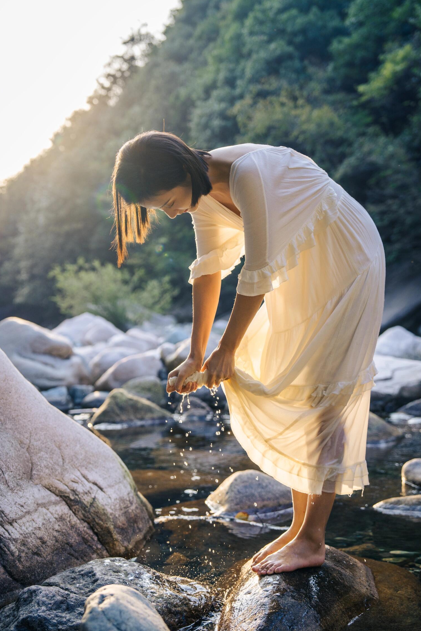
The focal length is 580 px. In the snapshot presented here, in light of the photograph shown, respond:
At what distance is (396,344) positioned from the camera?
974 centimetres

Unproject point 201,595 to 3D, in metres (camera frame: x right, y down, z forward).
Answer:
(-0.04, 1.25, 2.62)

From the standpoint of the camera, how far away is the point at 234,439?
6171 mm

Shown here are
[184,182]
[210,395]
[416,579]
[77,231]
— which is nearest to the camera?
[184,182]

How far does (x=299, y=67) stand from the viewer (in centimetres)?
2136

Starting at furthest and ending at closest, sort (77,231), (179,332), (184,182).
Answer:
1. (77,231)
2. (179,332)
3. (184,182)

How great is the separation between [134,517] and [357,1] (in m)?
20.7

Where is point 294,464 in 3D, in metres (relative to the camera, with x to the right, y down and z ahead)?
(0.37, 0.65, 2.54)

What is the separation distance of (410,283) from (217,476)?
495 inches

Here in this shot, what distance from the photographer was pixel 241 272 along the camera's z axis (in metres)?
2.31

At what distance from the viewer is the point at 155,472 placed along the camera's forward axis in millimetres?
4947

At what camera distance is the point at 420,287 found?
50.9 ft

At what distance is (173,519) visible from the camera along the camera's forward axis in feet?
12.3

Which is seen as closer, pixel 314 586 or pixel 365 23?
pixel 314 586

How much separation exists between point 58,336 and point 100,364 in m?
0.87

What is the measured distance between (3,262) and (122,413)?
32.4 metres

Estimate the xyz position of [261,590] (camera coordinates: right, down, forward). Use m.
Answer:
(0.22, 1.16, 2.46)

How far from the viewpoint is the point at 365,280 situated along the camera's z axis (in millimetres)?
2467

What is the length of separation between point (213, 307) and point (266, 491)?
70.1 inches

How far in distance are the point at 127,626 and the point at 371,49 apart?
2092 centimetres

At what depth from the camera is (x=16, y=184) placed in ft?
130

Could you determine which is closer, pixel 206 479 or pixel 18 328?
pixel 206 479

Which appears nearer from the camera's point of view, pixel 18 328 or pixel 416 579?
pixel 416 579
